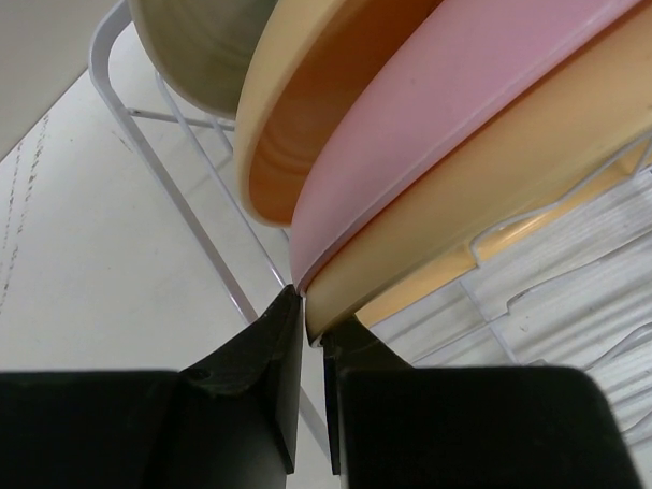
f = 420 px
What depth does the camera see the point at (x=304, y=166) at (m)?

0.172

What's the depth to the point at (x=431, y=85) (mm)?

79

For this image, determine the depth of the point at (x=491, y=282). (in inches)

10.1

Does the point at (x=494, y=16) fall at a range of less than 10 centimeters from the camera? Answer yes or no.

Yes

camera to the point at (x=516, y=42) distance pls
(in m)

0.068

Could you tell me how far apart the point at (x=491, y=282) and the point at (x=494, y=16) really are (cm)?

20.8

